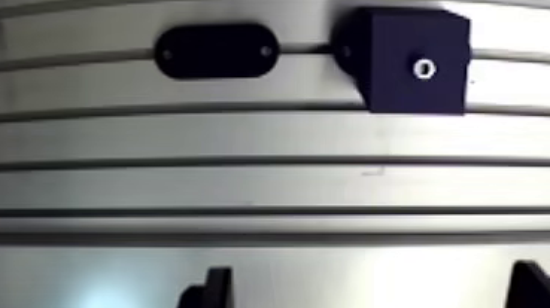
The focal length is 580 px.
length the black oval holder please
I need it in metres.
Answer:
0.106
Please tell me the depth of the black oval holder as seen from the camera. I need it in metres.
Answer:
0.451
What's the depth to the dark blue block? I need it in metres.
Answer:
0.398
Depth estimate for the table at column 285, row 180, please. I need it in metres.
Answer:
0.519
